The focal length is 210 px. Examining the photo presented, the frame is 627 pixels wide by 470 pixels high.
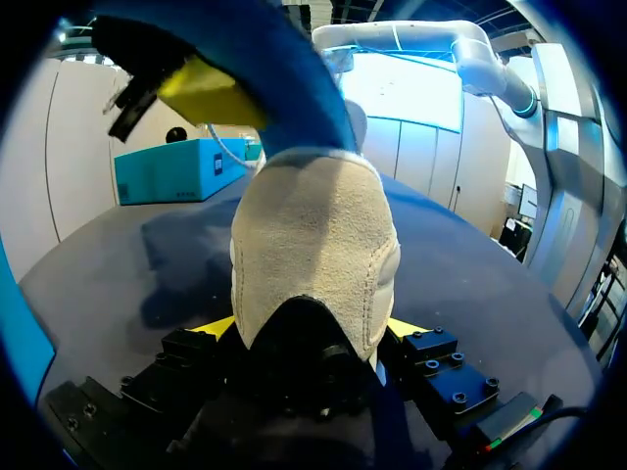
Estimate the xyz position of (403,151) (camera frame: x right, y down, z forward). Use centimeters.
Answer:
(97.2, -94.1, 190.3)

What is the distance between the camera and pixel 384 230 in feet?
0.233

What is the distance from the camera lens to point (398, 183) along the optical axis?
0.759 meters

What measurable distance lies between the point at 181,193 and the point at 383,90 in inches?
67.71

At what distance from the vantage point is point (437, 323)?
14.6 cm

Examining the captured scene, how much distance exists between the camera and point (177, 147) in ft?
1.118

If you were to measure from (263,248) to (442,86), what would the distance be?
1908 millimetres

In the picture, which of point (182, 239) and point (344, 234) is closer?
point (344, 234)

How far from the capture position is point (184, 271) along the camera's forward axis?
190 millimetres

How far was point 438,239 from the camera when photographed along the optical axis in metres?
0.306

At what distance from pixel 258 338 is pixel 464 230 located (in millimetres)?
462

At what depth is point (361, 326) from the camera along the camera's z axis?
0.067 meters

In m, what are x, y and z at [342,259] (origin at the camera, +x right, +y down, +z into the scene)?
(0.010, 0.006, 0.067)

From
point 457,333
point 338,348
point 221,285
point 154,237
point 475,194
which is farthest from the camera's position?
point 475,194

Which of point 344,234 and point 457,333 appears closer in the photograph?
point 344,234

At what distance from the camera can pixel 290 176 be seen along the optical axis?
0.073m

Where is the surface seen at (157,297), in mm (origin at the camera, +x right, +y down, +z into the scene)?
(-144, 53, 149)

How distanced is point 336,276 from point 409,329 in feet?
0.167

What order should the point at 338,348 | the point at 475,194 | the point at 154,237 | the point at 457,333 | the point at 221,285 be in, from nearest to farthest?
the point at 338,348
the point at 457,333
the point at 221,285
the point at 154,237
the point at 475,194

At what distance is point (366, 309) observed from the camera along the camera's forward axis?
0.223 ft

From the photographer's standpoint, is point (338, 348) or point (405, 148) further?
point (405, 148)

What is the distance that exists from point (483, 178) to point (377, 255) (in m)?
2.734

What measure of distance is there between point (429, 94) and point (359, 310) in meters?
1.855
